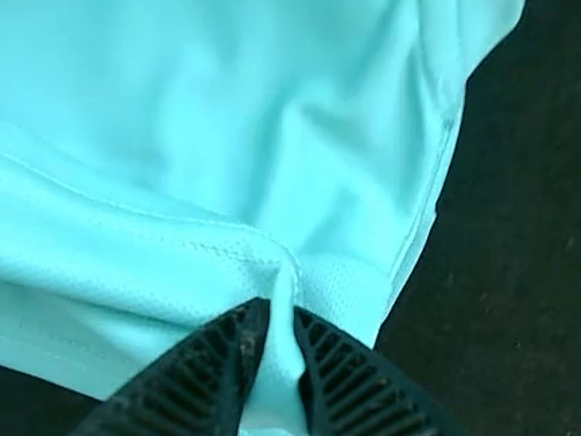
1. What's the camera's distance to point (212, 357)? No need to be exact.
Roughly 4 inches.
2. Nearer to camera: point (534, 316), or the teal shirt at (171, 69)?
The closer one is the teal shirt at (171, 69).
3. Give me the range from the camera to point (221, 134). No need to be exact.
That's 6 inches.
